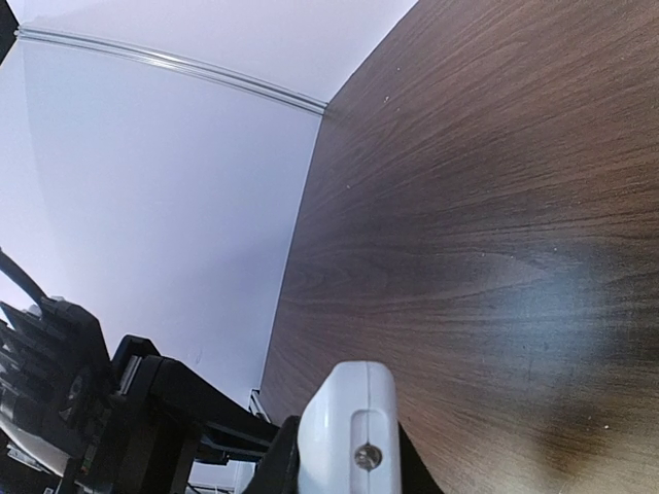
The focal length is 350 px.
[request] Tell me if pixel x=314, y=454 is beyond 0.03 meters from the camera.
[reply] Yes
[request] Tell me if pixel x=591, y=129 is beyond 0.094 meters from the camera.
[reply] Yes
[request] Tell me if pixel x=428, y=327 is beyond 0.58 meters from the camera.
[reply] No
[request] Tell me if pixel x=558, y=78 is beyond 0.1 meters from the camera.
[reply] Yes
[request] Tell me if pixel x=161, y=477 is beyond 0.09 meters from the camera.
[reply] Yes
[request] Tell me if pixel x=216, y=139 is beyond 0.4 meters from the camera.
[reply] Yes
